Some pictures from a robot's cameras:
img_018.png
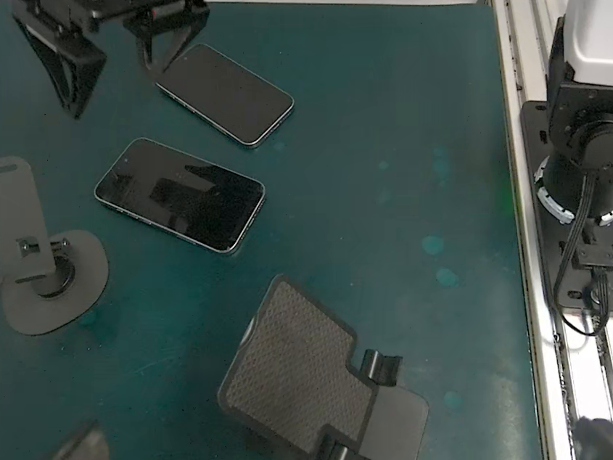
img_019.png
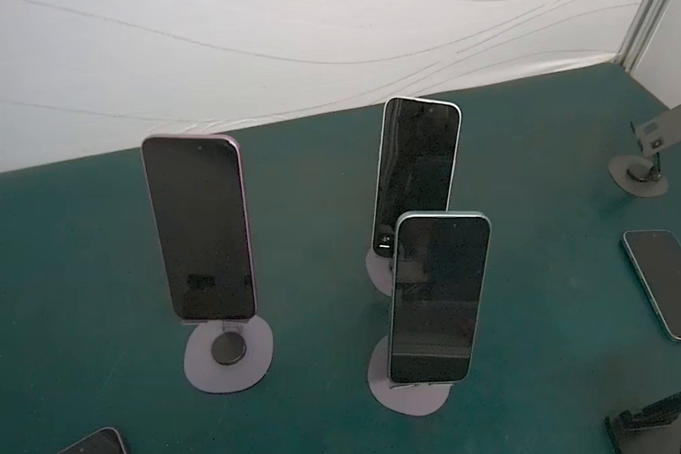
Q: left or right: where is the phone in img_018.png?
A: Left.
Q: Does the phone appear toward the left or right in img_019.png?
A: Left.
